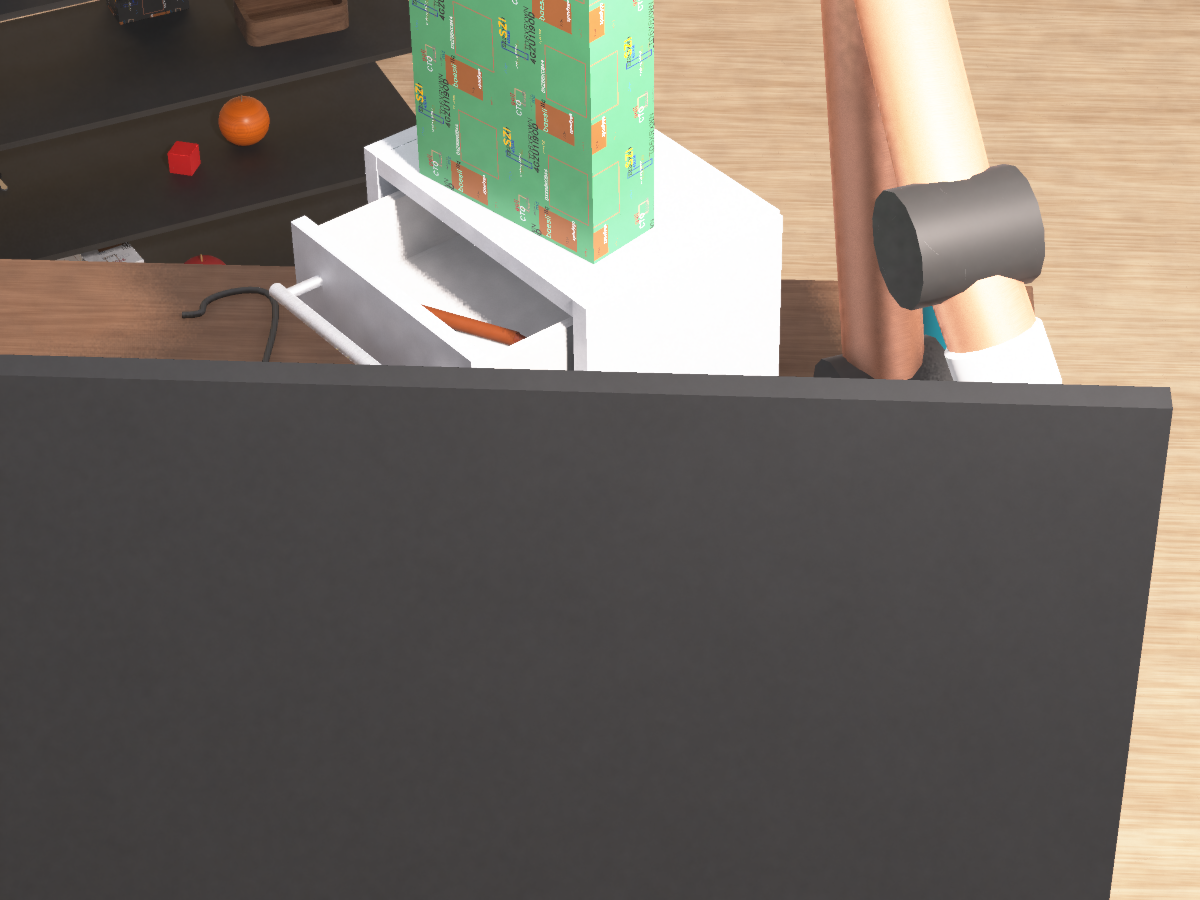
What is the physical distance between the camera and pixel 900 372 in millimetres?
2263

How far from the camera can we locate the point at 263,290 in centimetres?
259.6

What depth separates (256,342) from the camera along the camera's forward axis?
2547mm

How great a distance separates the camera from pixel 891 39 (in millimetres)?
2008

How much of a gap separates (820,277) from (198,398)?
2404 millimetres

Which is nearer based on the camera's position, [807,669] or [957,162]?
[807,669]

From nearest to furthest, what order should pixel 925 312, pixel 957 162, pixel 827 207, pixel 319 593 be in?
pixel 319 593 < pixel 957 162 < pixel 925 312 < pixel 827 207

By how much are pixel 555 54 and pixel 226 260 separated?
2237 millimetres

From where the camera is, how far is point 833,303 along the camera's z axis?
257.8cm

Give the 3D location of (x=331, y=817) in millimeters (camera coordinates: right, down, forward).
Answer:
(-173, 237, 1952)

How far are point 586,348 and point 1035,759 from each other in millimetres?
397

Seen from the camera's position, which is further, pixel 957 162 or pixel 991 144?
pixel 991 144

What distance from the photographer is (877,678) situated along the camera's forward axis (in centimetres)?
184.5

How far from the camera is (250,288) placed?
2.599 m

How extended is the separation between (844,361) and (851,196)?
0.138 m

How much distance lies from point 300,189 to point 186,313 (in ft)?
4.533

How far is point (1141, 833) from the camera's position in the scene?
3.260 meters

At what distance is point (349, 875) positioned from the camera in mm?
1985

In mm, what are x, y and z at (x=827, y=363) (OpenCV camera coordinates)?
(171, -65, 2281)

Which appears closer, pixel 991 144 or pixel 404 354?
pixel 404 354

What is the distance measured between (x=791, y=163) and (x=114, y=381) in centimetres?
264.6

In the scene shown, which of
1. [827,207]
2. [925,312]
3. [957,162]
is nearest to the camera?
[957,162]

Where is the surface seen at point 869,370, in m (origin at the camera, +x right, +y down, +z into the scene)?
(0.202, -0.059, 2.263)
